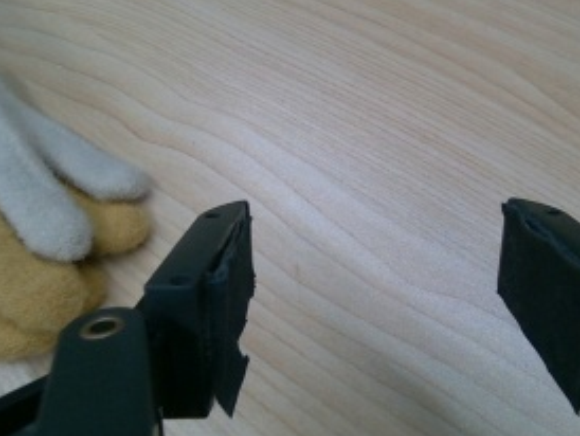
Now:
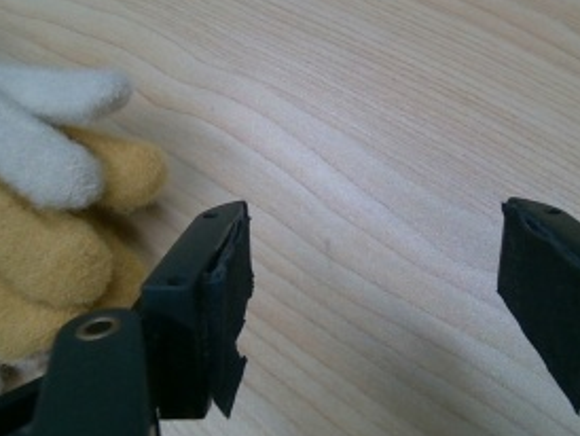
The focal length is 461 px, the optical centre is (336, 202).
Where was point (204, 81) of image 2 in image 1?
[186, 117]
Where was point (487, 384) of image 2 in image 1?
[439, 396]
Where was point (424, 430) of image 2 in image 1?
out of view
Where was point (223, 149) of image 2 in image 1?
[202, 180]
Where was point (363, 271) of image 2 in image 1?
[328, 294]
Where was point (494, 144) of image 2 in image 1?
[449, 179]
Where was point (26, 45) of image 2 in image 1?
[18, 80]
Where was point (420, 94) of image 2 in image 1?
[384, 132]
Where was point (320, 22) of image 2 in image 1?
[295, 64]
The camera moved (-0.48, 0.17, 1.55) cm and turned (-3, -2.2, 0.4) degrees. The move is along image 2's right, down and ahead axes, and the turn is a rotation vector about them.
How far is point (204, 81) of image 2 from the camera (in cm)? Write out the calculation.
Same point in image 1: (186, 117)
Lens distortion: small
Without the rotation = (186, 117) rotated by (3, 2.2, -0.4) degrees = (203, 94)
Shift in y = 94 - 81 = 13 px
Pixels from centre = 94 - 202 = -108 px
Depth = (focal length × move down - pixels from centre × move ahead) / shift = (461 × 0.17 - (-108) × 1.55) / 13 = (78.37 - (-167.4)) / 13 = 245.77 / 13 = 18.9 cm
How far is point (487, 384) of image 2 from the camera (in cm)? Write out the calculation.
Same point in image 1: (439, 396)
Lens distortion: small
Without the rotation = (439, 396) rotated by (3, 2.2, -0.4) degrees = (457, 369)
Shift in x = 457 - 487 = -30 px
Pixels from centre = 457 - 336 = 121 px
Depth = (focal length × move right - pixels from centre × move ahead) / shift = (461 × (-0.48) - 121 × 1.55) / (-30) = (-221.28 - 187.55) / (-30) = -408.83 / (-30) = 13.6 cm
